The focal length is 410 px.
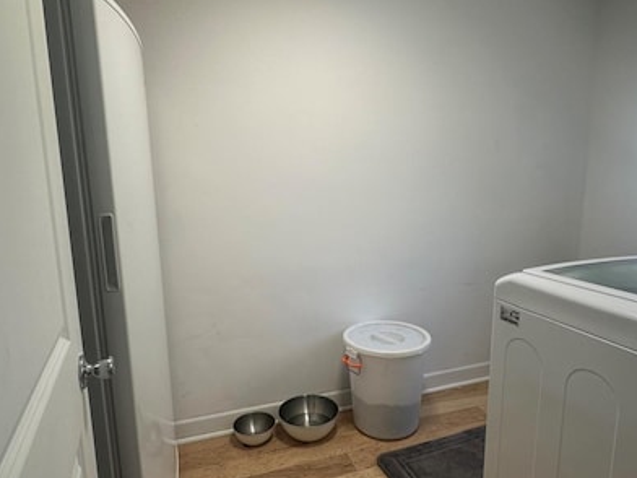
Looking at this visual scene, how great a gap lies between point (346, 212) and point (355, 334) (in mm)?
625

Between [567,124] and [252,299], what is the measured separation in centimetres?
214

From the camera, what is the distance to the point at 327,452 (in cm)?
191

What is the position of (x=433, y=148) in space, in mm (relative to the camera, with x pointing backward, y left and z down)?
(-2249, -627, -491)

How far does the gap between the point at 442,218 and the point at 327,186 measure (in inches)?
28.2

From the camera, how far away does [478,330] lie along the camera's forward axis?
8.25ft

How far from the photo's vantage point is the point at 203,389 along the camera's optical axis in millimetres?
2026

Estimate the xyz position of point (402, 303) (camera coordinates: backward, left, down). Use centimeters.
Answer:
(-231, -47, 36)

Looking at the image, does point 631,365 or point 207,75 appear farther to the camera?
point 207,75

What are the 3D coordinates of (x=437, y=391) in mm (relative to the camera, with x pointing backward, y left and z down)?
(-2459, -719, 911)

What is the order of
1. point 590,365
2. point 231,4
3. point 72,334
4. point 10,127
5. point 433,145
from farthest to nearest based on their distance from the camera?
point 433,145 → point 231,4 → point 590,365 → point 72,334 → point 10,127

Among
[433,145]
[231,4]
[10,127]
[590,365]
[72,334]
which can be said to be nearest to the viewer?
[10,127]

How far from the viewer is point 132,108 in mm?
1294

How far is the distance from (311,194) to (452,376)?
142 centimetres

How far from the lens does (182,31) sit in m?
1.79

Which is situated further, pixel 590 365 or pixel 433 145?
pixel 433 145

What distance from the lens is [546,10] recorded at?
2343 mm

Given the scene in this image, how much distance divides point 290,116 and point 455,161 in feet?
3.19

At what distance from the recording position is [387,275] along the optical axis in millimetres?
2261

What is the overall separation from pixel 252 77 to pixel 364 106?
569 mm

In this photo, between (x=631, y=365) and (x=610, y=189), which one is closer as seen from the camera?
(x=631, y=365)

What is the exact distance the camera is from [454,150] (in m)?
2.29

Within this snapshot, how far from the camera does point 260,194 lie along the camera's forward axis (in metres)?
1.99
